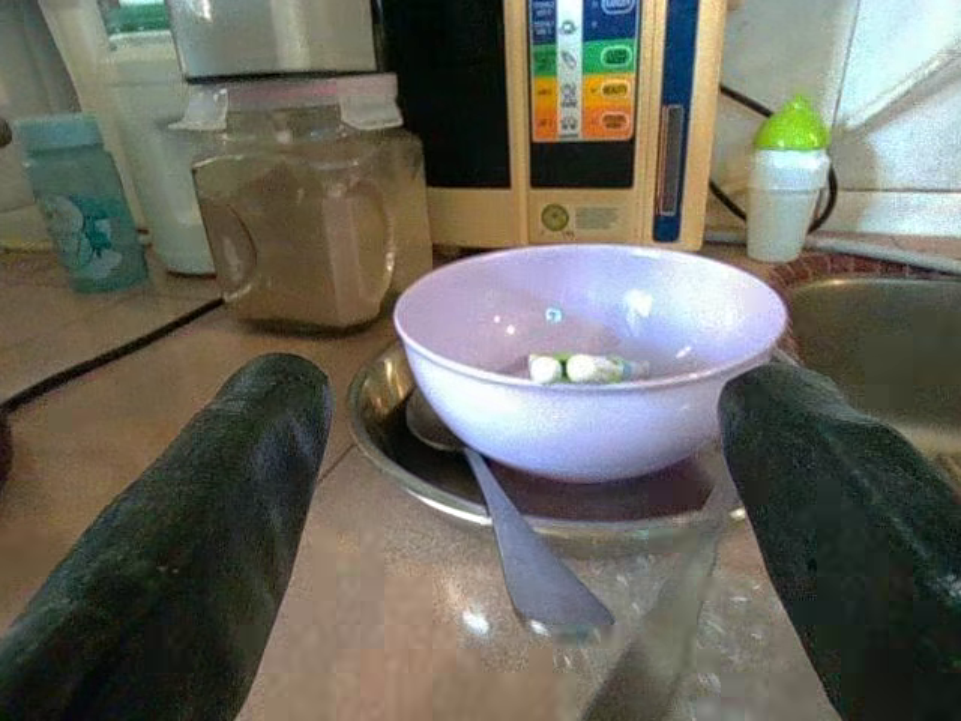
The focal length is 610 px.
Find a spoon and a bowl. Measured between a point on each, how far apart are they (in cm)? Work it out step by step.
Spoon: at (551, 600), depth ≈ 13.6 cm
Bowl: at (685, 314), depth ≈ 26.9 cm
Offset across the image ≈ 10.4 cm
Depth offset = 26.9 - 13.6 = 13.3 cm
Straight-line distance = sqrt(offset across the image^2 + depth offset^2) = sqrt(10.4^2 + 13.3^2) = 16.9 cm
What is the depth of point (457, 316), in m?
0.269
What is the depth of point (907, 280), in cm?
43.7
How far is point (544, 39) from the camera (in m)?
0.378
